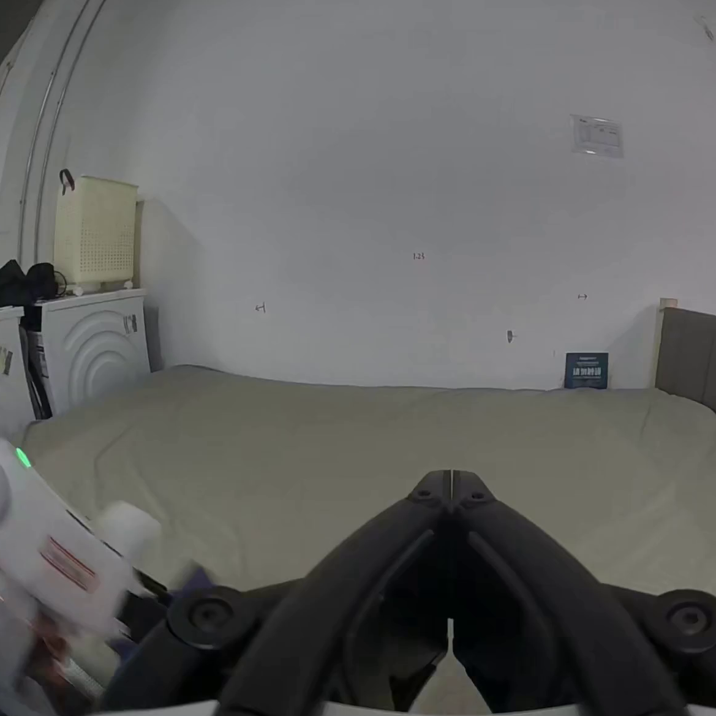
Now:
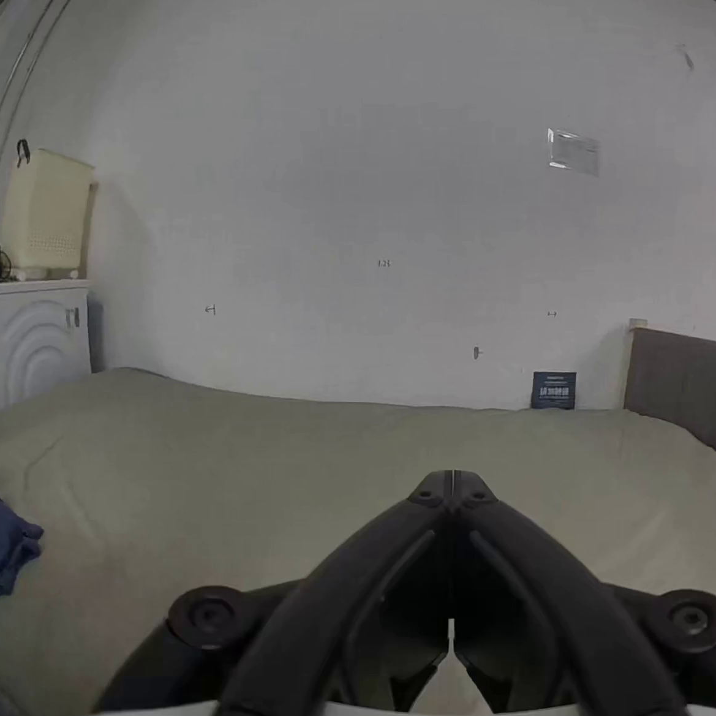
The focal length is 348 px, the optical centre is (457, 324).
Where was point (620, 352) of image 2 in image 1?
[652, 332]
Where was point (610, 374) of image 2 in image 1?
[643, 355]
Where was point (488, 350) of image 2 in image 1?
[521, 333]
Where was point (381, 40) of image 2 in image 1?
[398, 42]
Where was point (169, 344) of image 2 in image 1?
[222, 341]
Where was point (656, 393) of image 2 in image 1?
[684, 373]
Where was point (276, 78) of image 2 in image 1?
[302, 89]
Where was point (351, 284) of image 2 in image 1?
[389, 277]
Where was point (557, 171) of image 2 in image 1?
[581, 157]
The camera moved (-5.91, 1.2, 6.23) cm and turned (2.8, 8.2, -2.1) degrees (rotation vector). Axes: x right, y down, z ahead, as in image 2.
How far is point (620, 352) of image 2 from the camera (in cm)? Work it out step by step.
In image 1: (652, 332)
Lens distortion: too large to triangulate
Depth ≈ 126.8 cm
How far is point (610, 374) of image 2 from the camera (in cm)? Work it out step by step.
In image 1: (643, 355)
Lens distortion: too large to triangulate
Depth ≈ 127.0 cm
